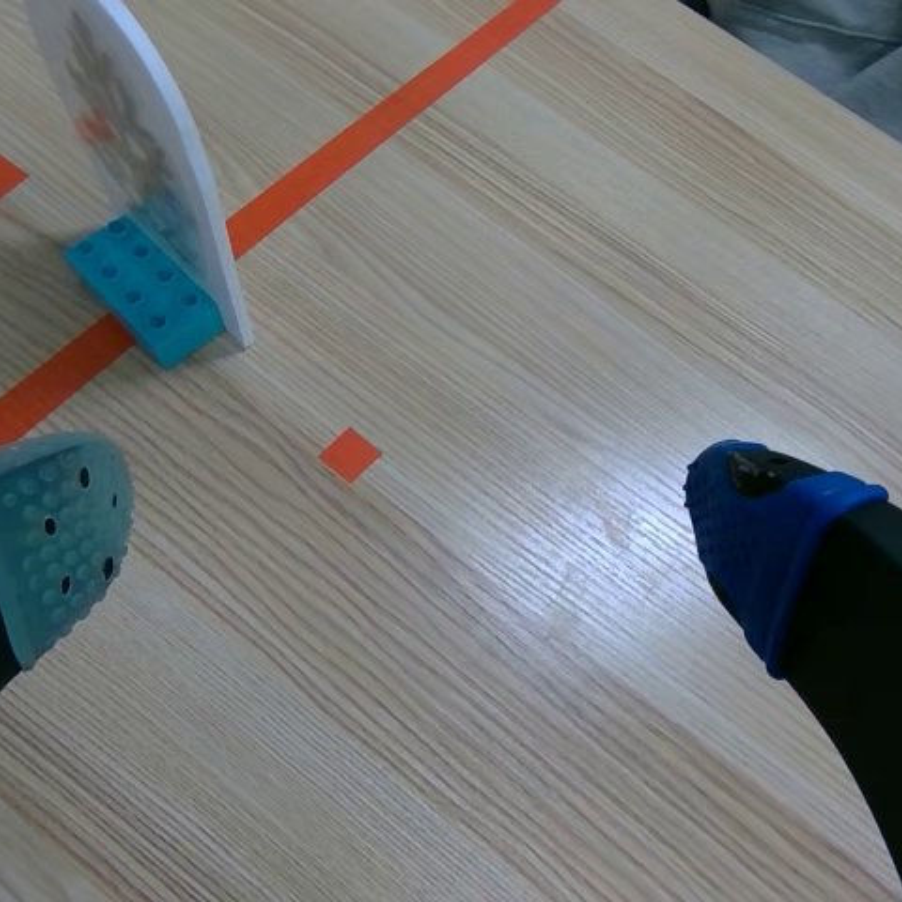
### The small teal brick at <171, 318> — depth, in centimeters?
30.4 cm

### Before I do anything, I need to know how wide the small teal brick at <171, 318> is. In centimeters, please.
3.4 cm

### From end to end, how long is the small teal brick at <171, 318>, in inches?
2.6 in

